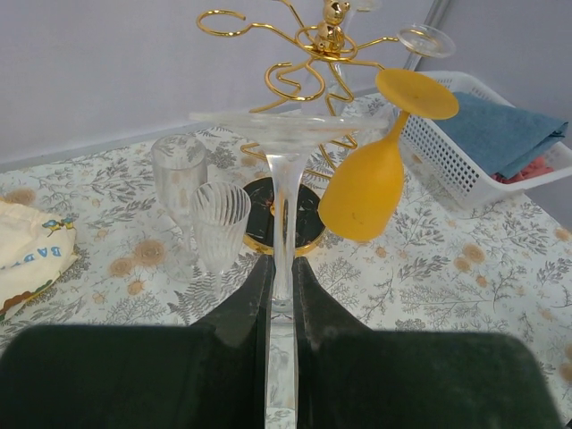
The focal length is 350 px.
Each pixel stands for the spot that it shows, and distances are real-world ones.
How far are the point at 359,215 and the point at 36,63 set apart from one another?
49.8cm

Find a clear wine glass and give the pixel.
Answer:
(284, 179)

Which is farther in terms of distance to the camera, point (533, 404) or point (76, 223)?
point (76, 223)

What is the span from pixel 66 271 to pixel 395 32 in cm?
83.3

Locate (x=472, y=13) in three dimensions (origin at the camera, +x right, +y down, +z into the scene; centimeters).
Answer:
(41.7, -46.5, 77.8)

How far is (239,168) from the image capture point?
636mm

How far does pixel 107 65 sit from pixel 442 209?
630 mm

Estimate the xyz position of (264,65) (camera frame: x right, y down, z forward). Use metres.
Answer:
(-0.048, -0.308, 0.694)

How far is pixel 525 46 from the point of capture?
2.331 feet

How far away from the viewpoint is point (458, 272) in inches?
22.58

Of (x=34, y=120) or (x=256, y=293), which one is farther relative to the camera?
(x=34, y=120)

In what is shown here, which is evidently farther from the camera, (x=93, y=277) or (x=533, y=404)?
(x=93, y=277)

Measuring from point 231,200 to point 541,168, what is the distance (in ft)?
2.103

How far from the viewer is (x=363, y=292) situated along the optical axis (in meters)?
0.518

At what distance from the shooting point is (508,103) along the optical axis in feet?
2.502

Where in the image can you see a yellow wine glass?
(366,188)

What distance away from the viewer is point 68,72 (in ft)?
1.694

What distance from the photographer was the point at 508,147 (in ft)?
2.122

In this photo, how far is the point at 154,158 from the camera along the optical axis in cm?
33.4
